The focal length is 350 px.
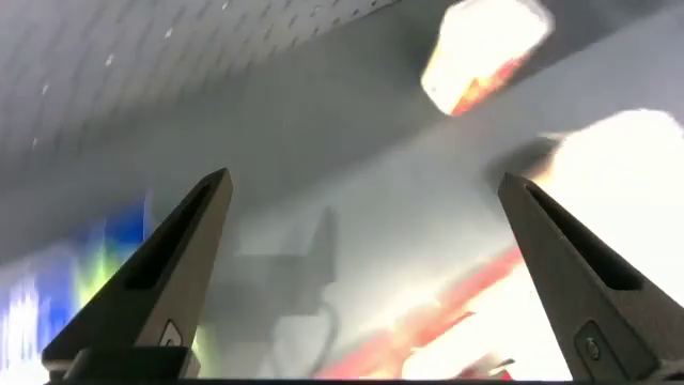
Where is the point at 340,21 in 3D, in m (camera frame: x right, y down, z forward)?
(0.000, -0.193, 0.383)

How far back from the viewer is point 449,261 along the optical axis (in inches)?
12.59

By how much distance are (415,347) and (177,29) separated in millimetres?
337

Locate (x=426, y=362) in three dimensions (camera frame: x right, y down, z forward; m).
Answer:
(0.073, 0.138, 0.292)

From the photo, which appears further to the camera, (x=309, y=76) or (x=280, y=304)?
(x=309, y=76)

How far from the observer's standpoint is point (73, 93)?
0.299 m

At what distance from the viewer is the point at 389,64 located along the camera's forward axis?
0.377 metres

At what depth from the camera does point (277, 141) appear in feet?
1.133

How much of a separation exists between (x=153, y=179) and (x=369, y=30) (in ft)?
0.896

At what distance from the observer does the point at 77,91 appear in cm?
30.0

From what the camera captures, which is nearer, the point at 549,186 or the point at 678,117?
the point at 549,186

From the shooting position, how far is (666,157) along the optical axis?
0.265 m

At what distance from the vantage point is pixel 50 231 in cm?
30.6

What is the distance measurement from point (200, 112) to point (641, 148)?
1.263 feet

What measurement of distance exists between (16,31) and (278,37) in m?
0.205

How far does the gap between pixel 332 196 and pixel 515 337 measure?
0.203 m

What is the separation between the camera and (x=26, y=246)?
0.986ft

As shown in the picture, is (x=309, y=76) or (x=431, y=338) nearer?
(x=431, y=338)

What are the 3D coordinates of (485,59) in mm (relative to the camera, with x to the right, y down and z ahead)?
(122, -116, 292)

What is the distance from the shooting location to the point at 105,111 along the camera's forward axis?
12.93 inches

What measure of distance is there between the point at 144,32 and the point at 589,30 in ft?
1.542
